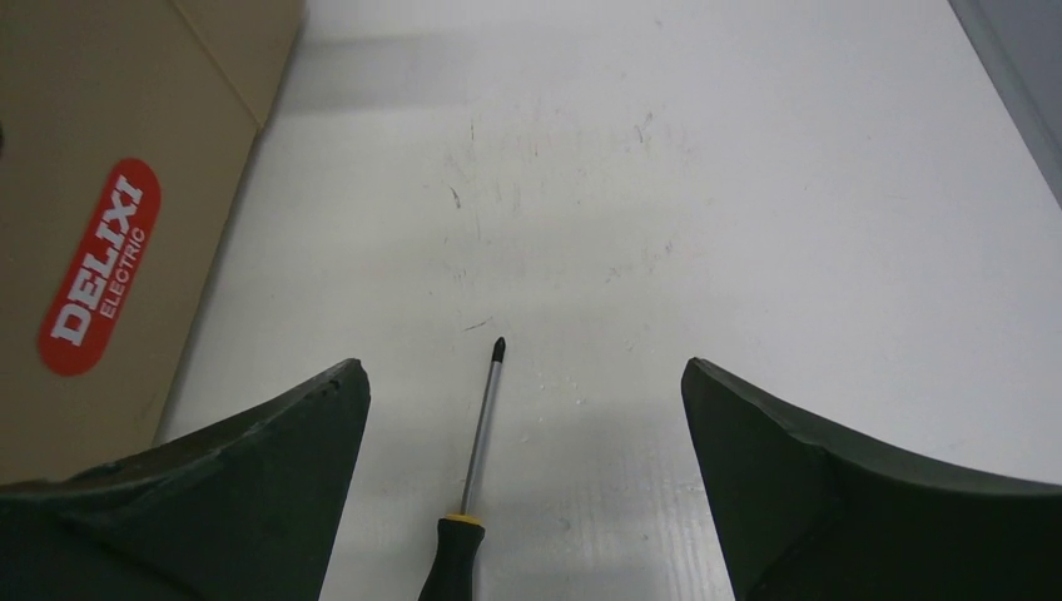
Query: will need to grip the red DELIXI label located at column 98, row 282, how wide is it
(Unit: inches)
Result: Somewhere near 0.8 in.
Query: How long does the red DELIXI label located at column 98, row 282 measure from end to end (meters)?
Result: It's 0.077 m long.
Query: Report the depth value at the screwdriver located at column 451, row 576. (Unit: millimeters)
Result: It's 193 mm away.
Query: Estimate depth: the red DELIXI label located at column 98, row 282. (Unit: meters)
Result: Roughly 0.177 m from the viewpoint.
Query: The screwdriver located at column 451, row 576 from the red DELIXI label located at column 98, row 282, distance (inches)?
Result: The distance is about 6.1 in.
